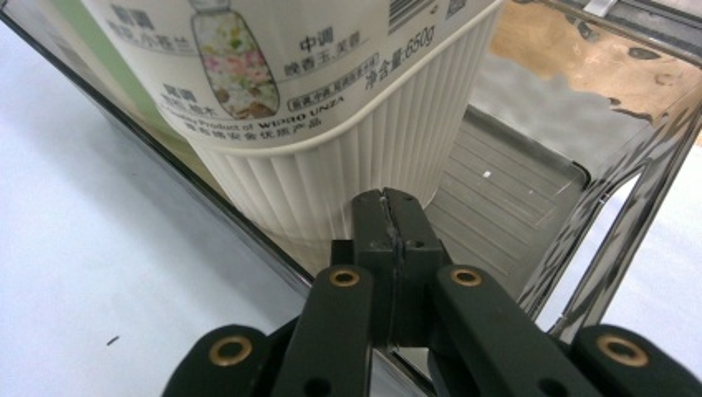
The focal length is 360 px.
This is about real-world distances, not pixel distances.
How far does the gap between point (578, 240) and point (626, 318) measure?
5.2 cm

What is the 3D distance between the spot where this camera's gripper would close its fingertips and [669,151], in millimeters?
102

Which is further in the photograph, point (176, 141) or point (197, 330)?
point (197, 330)

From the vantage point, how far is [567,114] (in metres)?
0.182

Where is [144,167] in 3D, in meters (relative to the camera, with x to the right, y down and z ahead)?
(-0.120, -0.018, 0.209)

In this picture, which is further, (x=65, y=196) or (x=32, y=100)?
(x=32, y=100)

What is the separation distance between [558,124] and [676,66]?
5.4cm

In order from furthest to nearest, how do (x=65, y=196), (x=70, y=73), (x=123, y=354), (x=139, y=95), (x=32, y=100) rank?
(x=32, y=100), (x=65, y=196), (x=123, y=354), (x=70, y=73), (x=139, y=95)

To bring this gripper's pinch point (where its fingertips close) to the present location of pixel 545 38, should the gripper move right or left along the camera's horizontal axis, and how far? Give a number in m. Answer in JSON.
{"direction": "right", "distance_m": 0.080}

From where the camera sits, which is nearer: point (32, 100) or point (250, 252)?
point (250, 252)

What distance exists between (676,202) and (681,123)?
8.4 centimetres

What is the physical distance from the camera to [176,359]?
16.2 centimetres

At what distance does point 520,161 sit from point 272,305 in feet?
0.504

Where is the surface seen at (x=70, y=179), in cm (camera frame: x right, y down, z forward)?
(-16.3, -1.1, 20.7)

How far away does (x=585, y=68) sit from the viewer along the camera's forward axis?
0.161 meters

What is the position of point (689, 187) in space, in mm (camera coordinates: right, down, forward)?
(182, -5, 192)

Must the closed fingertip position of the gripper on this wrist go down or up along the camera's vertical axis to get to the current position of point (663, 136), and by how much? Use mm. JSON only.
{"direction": "up", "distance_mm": 30}

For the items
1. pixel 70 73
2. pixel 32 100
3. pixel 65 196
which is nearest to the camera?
pixel 70 73

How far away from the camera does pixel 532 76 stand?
18.0 centimetres

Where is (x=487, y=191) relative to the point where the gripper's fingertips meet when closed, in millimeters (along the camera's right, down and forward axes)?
(65, -10, 81)

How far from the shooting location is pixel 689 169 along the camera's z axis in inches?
7.74

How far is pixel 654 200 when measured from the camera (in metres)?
0.108

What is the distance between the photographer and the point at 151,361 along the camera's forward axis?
6.36 inches

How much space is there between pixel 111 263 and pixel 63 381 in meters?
0.054

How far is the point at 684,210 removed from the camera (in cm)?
18.6

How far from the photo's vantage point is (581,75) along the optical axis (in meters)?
0.164

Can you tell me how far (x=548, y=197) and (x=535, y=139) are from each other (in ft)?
0.119
